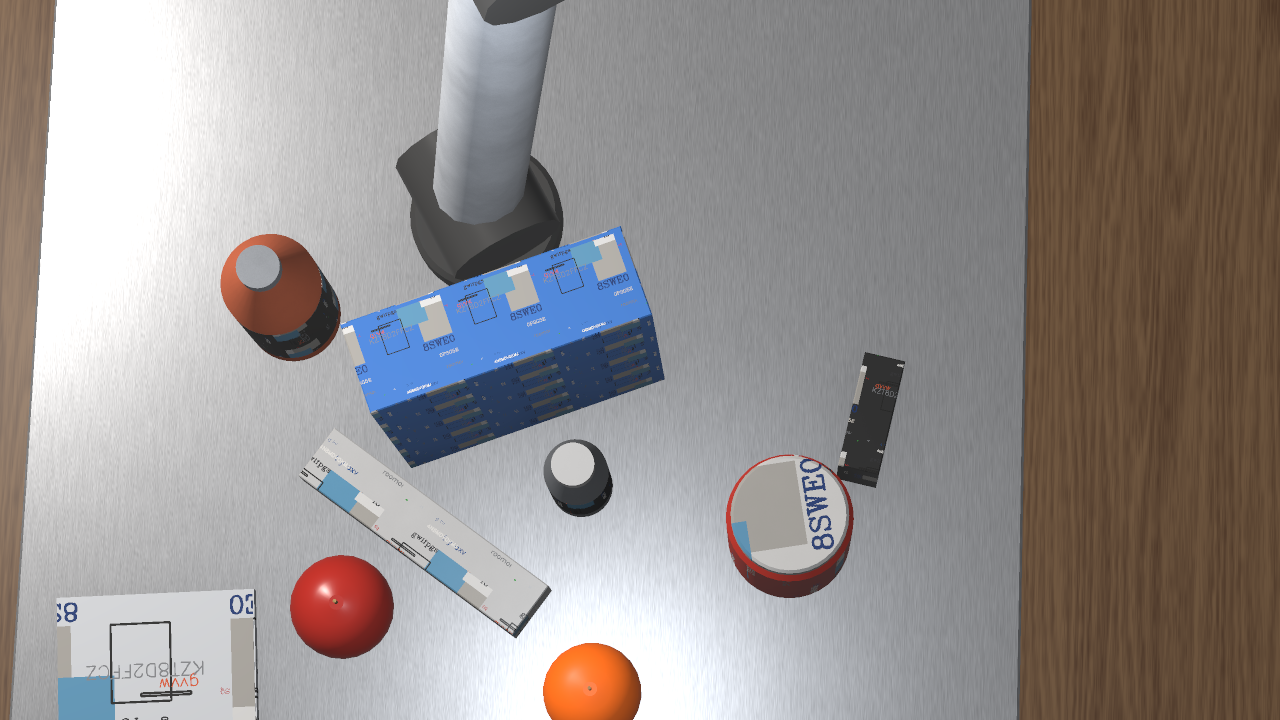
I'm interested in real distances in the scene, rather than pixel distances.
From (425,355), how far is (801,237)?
1.264 feet

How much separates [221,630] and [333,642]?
99 mm

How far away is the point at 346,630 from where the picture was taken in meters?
2.497

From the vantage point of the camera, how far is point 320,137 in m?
2.620

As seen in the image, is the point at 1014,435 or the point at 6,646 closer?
the point at 1014,435

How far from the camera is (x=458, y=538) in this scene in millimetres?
2532

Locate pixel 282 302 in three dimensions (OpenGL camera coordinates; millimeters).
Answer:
(-245, 39, -2447)

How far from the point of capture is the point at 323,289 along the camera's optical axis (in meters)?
2.498

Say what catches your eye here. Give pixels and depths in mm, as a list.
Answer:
- bottle (280, 297): 2443 mm
- jar (789, 525): 2418 mm

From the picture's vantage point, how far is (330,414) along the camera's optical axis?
258.6 cm

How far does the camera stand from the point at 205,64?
8.638 feet

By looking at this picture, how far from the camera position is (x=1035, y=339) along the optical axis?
131.70 inches

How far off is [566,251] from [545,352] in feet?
0.223

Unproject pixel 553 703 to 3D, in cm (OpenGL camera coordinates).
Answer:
(-6.0, -24.0, -249.3)

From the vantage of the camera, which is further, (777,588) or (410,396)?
(777,588)

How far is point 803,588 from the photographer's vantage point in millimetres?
2490

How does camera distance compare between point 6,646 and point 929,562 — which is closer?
point 929,562

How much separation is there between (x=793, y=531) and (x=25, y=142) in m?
1.256
